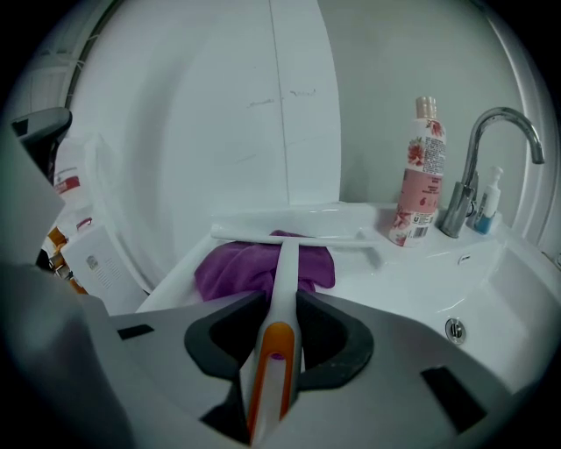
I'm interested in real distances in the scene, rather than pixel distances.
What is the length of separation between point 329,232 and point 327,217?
0.028m

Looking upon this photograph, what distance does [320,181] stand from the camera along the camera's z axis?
0.221 meters

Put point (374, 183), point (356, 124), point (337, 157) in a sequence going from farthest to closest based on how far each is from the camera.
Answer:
1. point (374, 183)
2. point (356, 124)
3. point (337, 157)

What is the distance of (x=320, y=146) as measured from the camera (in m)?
0.196

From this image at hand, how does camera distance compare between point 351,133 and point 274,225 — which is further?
point 351,133

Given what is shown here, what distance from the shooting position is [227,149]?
0.216 m

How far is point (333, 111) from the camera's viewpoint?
0.550ft

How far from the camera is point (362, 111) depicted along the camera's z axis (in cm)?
25.6

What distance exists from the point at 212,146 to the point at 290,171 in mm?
159

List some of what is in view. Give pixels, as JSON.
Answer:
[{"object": "squeegee", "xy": [282, 262]}, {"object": "purple cloth", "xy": [235, 269]}, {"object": "sink", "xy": [421, 294]}, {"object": "faucet", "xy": [464, 188]}, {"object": "pink bottle", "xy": [414, 176]}]

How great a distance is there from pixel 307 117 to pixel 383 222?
223mm

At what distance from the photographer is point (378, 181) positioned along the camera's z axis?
33.2 centimetres

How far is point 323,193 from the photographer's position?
22.9cm

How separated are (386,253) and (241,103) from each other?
1.090ft

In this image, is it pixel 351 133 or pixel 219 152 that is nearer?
pixel 219 152

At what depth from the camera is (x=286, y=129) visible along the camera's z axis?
191mm

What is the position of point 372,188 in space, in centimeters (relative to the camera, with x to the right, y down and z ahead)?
(26.9, -10.7, 34.3)

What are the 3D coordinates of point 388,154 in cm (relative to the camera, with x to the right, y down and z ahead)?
(30.5, -19.8, 29.1)
